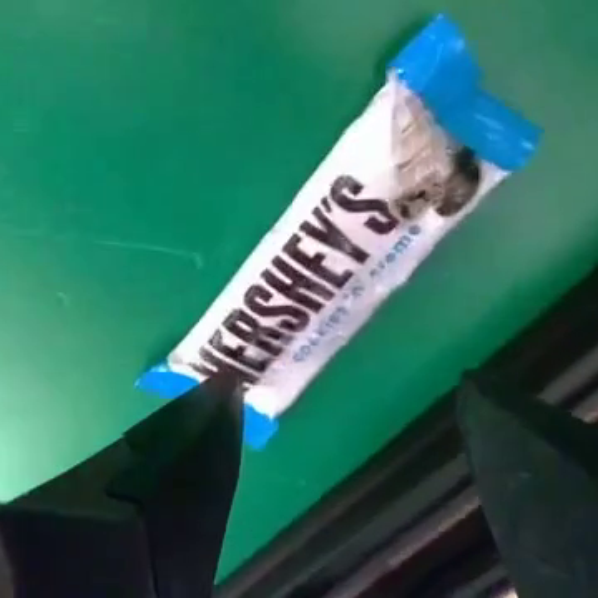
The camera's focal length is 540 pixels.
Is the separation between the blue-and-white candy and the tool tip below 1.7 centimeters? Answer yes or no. No
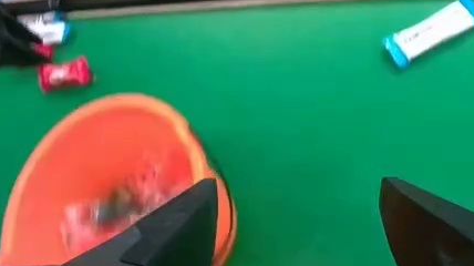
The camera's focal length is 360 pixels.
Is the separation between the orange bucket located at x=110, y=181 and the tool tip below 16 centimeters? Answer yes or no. No
